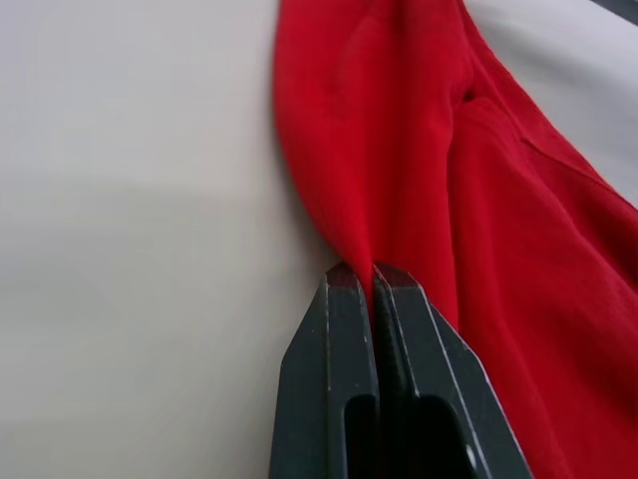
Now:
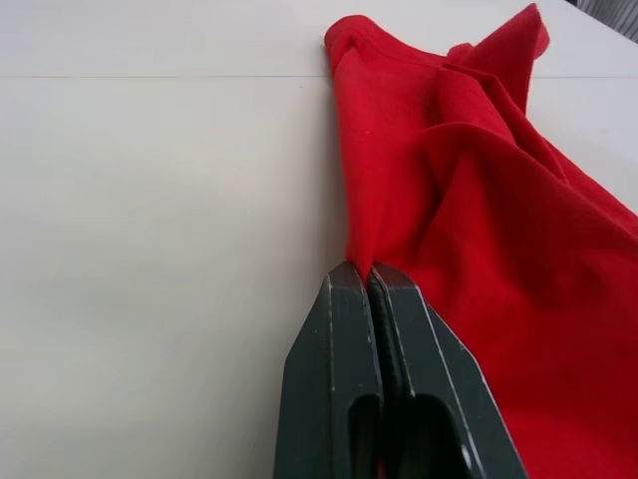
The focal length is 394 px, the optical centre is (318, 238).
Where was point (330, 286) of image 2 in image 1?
on the gripper
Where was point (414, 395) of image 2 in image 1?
on the gripper
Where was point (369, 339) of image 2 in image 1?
on the gripper
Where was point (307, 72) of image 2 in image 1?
out of view
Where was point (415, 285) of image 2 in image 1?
on the gripper
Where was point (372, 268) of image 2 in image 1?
on the gripper
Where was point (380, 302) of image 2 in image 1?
on the gripper
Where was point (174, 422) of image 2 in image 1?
out of view
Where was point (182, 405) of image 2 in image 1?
out of view
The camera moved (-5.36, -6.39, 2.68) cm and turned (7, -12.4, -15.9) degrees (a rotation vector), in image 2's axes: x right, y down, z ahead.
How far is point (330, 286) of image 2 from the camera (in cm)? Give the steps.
In image 1: it moves with the camera, so can't triangulate
Depth ≈ 7.2 cm
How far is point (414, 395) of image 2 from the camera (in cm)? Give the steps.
In image 1: it moves with the camera, so can't triangulate
Depth ≈ 5.6 cm
